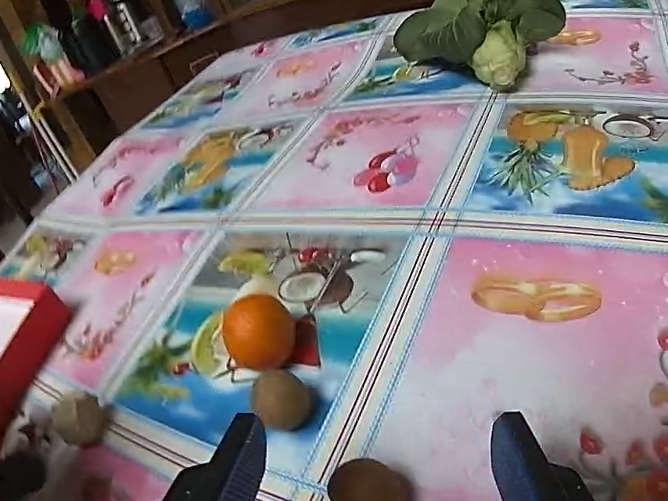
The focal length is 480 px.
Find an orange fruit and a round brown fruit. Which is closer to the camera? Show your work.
Orange fruit: at (256, 328), depth ≈ 18.6 cm
Round brown fruit: at (370, 498), depth ≈ 13.2 cm
Compare the depths: 13.2 < 18.6
Closer to the camera: round brown fruit
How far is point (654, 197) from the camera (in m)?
0.208
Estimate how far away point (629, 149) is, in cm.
23.9
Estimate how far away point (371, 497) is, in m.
0.132
